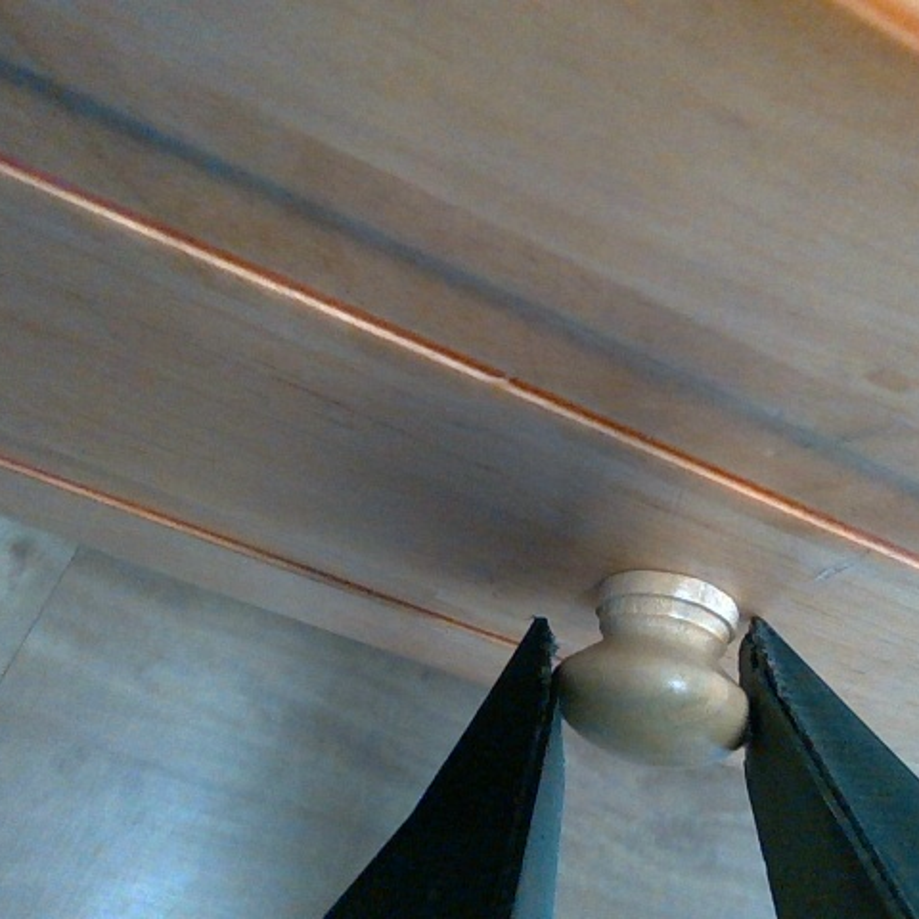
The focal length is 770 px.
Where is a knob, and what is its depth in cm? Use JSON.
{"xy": [648, 694], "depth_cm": 8.2}
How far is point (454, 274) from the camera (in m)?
0.06
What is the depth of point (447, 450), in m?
0.07
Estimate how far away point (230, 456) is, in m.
0.09
